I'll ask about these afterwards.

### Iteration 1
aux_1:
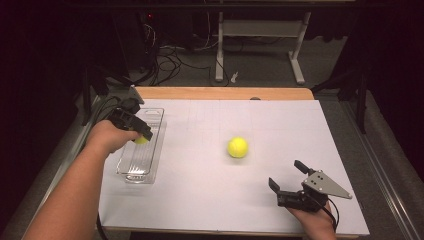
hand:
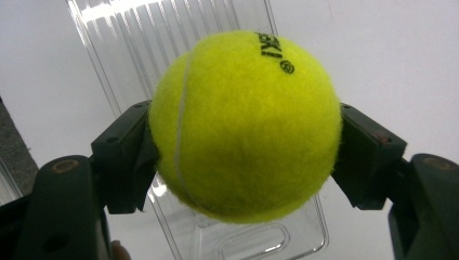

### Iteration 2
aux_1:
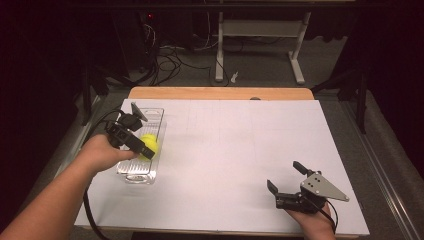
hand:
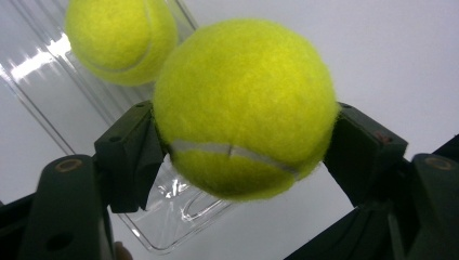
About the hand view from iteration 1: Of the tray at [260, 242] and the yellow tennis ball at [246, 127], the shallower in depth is the yellow tennis ball.
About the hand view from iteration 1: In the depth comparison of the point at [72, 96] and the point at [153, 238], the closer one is the point at [72, 96].
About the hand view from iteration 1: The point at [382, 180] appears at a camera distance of 0.07 meters.
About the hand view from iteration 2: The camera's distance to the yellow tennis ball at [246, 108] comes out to 0.06 meters.
